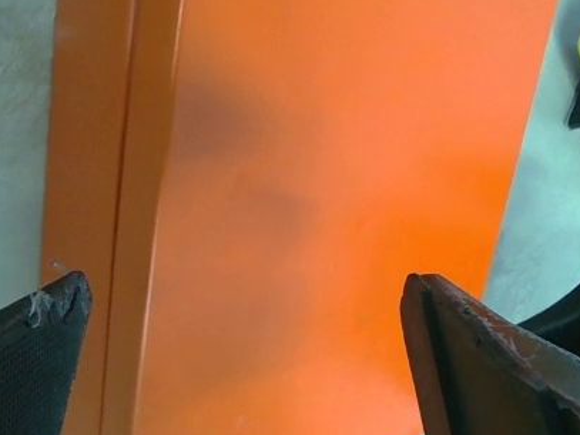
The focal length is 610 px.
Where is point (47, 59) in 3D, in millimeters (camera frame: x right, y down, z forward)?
(-78, -51, 195)

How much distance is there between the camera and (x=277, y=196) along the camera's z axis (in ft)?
0.608

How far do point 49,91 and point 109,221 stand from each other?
0.056 m

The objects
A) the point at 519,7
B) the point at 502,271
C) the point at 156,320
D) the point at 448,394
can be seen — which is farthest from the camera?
the point at 502,271

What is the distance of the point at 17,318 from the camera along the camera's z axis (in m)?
0.109

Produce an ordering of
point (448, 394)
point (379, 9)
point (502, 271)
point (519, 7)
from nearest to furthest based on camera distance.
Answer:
point (448, 394), point (379, 9), point (519, 7), point (502, 271)

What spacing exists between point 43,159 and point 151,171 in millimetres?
66

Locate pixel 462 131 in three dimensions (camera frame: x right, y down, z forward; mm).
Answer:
(69, -35, 245)

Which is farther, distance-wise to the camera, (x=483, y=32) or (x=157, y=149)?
(x=483, y=32)

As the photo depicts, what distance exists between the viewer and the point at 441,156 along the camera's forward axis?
23.9 centimetres

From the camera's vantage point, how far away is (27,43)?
7.47 inches

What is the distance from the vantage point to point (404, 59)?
0.674 ft

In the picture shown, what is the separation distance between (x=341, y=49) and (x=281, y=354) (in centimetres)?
10.2

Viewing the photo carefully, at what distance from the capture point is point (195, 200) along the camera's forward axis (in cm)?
16.5

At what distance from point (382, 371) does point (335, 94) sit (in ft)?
0.408

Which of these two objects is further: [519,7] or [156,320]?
[519,7]

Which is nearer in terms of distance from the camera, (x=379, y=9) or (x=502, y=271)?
(x=379, y=9)

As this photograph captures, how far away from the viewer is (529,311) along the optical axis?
0.550 m

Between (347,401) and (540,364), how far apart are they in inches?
6.33

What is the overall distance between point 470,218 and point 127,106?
0.546 feet

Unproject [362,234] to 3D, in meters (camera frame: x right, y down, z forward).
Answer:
(0.026, 0.006, 0.220)

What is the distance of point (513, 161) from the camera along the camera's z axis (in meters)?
0.281

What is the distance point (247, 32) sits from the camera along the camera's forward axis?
0.159 meters
